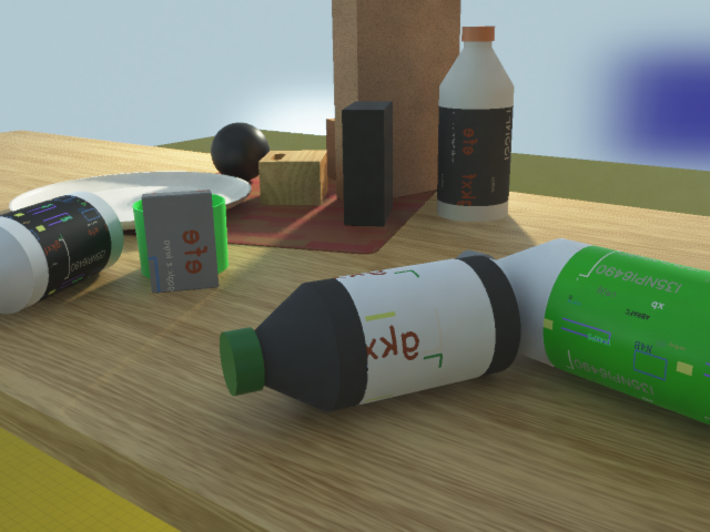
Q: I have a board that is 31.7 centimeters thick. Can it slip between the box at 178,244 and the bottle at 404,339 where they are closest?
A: no
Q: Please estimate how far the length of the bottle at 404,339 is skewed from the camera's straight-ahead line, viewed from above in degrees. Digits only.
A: 66
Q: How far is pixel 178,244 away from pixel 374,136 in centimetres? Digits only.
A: 22.2
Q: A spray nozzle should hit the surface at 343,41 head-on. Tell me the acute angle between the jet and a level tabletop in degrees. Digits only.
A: 0
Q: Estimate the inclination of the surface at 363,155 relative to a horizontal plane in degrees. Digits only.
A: 90
